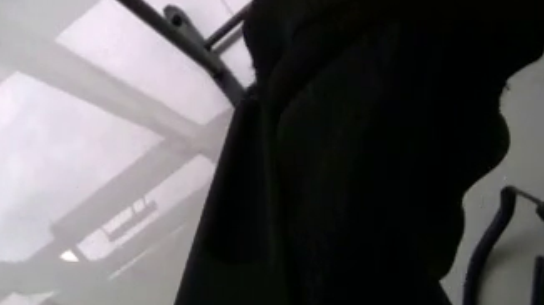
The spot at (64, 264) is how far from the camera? About 103.5 cm.
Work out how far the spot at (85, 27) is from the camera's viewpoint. About 112.7 cm.
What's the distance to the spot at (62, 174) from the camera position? About 107.2 cm.
